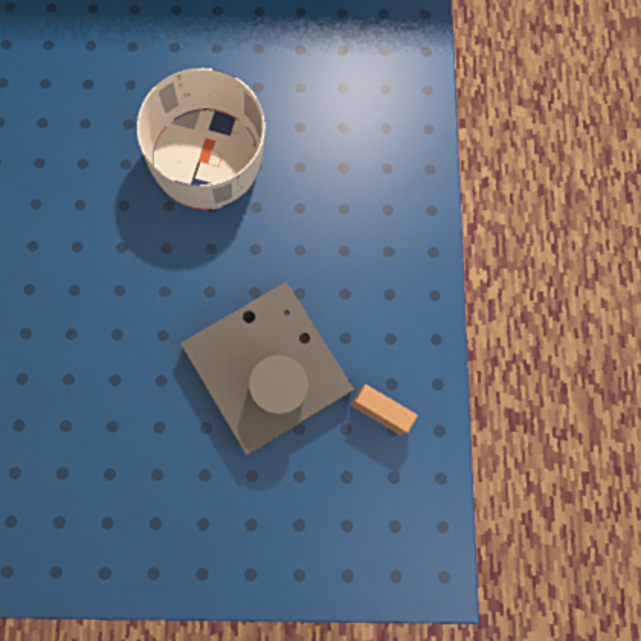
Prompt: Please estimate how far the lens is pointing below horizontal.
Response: Roughly 76 deg.

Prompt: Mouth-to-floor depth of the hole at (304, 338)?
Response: Roughly 0.9 cm.

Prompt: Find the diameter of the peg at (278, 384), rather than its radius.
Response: Roughly 4.8 cm.

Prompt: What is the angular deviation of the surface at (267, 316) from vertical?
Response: Roughly 90 deg.

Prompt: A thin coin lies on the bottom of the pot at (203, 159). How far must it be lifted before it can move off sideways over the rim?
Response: Roughly 6.0 cm.

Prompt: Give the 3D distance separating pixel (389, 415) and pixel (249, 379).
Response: Roughly 12.3 cm.

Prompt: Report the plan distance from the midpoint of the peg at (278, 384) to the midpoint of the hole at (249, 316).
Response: Roughly 6.8 cm.

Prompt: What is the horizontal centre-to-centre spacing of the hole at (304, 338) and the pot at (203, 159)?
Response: Roughly 20.0 cm.

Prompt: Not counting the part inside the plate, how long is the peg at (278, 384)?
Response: Roughly 3.1 cm.

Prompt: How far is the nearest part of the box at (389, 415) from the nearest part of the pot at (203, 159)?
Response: Roughly 20.7 cm.

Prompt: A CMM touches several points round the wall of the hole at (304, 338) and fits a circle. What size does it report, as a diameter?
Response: Roughly 1.0 cm.

